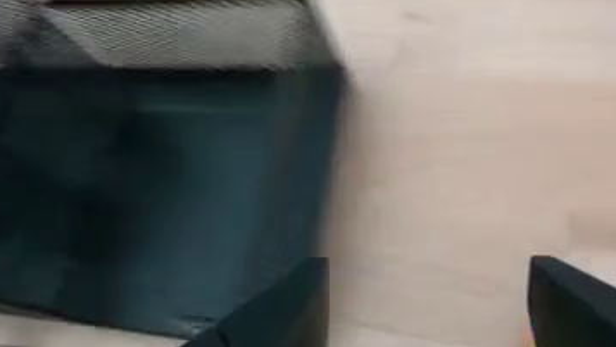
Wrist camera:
Work out whether the spot at <611, 211> or the spot at <421, 87> is the more distant one.

The spot at <421, 87>

Next: the spot at <597, 287> or the spot at <352, 49>, which is closer to the camera?

The spot at <597, 287>

please estimate depth for the spot at <471, 142>
(Unit: inches)

~7.4 inches

What distance is the spot at <437, 100> from the camera at in inches?

~7.8 inches

